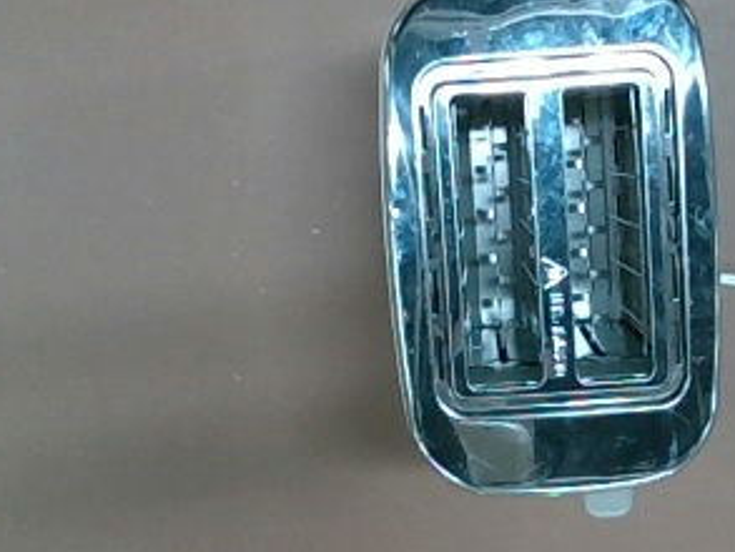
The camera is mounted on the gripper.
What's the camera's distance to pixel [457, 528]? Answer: Approximately 651 mm
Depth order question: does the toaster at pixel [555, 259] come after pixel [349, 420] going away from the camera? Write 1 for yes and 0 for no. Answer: 0
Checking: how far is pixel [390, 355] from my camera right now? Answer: Approximately 640 mm
